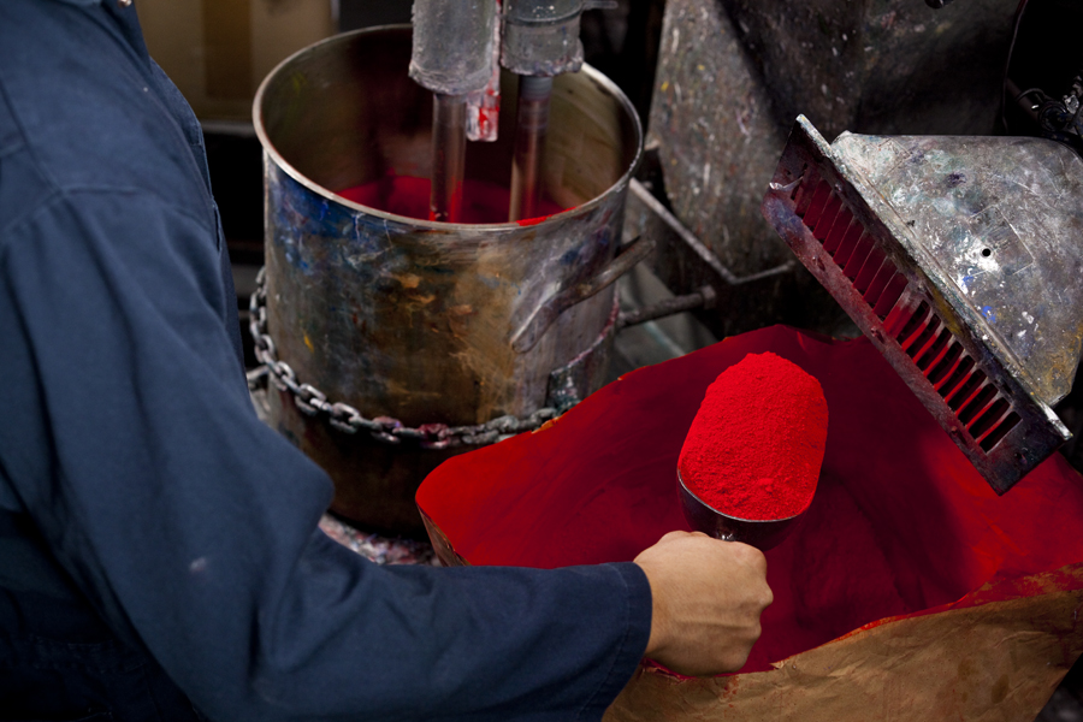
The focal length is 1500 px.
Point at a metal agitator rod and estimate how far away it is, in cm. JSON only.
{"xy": [530, 146], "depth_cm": 152.7}
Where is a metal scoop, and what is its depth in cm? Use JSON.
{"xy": [734, 524], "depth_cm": 121.6}
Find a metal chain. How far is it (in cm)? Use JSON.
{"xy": [351, 414], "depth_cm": 148.7}
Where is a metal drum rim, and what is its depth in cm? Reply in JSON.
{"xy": [418, 222], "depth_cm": 134.6}
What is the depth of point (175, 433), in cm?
95.5
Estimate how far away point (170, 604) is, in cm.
97.7
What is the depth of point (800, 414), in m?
1.265
